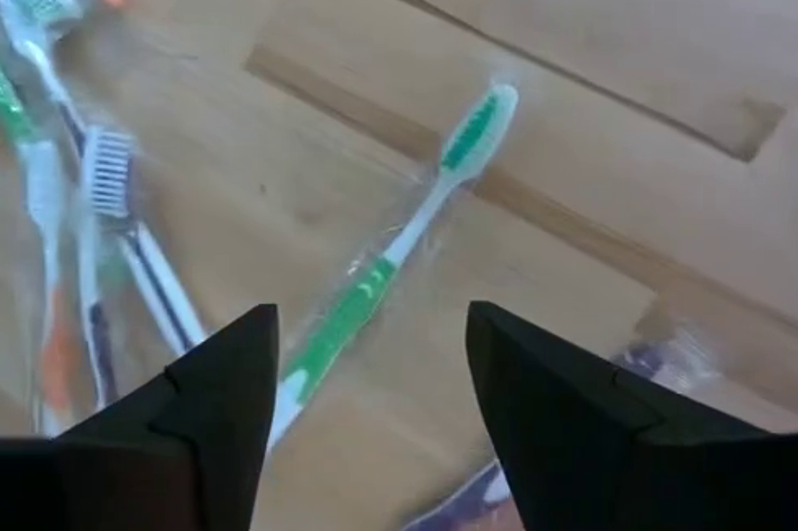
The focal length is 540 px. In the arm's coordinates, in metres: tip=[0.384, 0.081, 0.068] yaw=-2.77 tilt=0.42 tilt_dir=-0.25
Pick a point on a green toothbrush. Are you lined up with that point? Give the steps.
Green toothbrush: at (394, 268)
Going straight down, the gripper lands at: (441, 269)
Offset right in the image: about -0.015 m
Offset up in the image: about 0.000 m
Image right, in the arm's axes = (cos(yaw), sin(yaw)) = (cos(-2.77), sin(-2.77)) = (-0.932, -0.363)
Image up, in the arm's axes = (-sin(yaw), cos(yaw)) = (0.363, -0.932)
Move = offset right * image right + offset up * image up = -0.015 * (-0.932, -0.363) + 0.000 * (0.363, -0.932) = (0.014, 0.005) m
New position = tip + move = (0.384, 0.081) + (0.014, 0.005) = (0.398, 0.086) m
Length of the move = sqrt(0.014^2 + 0.005^2) = 0.015 m
Lined up (within 0.02 m)? 0.015 < 0.02, so yes
